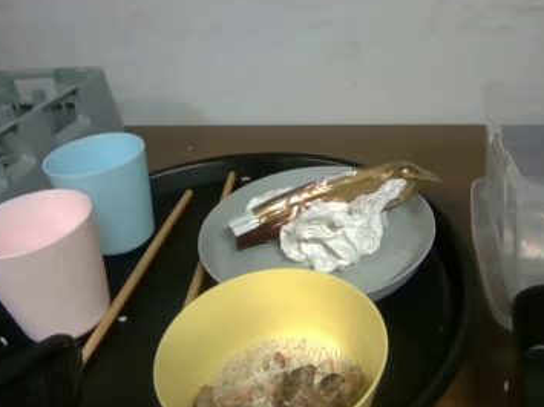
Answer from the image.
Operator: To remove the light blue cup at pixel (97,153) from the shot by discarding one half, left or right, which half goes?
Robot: left
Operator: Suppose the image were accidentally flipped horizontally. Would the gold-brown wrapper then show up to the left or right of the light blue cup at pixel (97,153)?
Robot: left
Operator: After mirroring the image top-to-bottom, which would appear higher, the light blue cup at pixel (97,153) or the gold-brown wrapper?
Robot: the gold-brown wrapper
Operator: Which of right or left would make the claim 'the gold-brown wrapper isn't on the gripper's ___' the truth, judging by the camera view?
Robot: right
